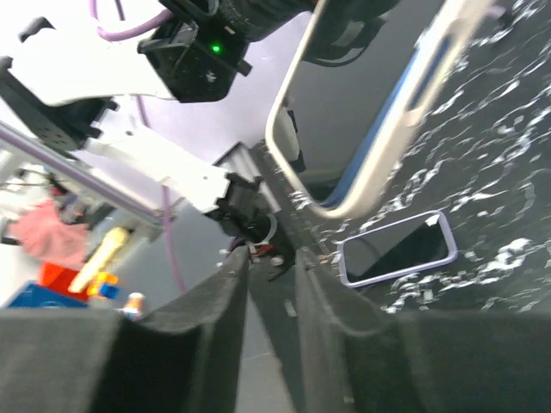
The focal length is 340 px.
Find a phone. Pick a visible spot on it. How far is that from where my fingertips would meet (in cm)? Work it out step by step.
Where the fingertips would meet: at (272, 254), depth ≈ 14.9 cm
Phone: at (416, 244), depth ≈ 45.0 cm
Ahead = object depth - fingertip depth = 45.0 - 14.9 = 30.1 cm
Right of the fingertips ≈ 18.9 cm
Down from the fingertips ≈ 2.7 cm
Distance = sqrt(ahead^2 + right^2 + down^2) = sqrt(30.1^2 + 18.9^2 + 2.7^2) = 35.6 cm
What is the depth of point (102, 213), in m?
1.080
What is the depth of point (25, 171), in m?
1.148
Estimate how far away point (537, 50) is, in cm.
49.4
